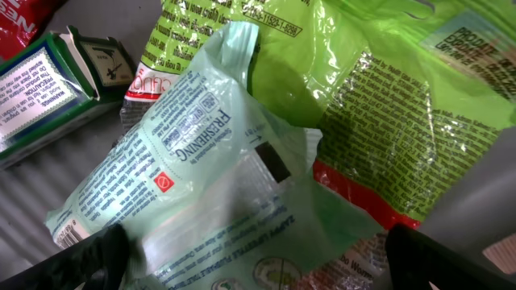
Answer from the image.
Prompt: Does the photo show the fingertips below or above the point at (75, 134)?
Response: below

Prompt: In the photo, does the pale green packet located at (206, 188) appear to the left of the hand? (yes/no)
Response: yes

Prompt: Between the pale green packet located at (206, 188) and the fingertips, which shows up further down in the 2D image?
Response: the fingertips

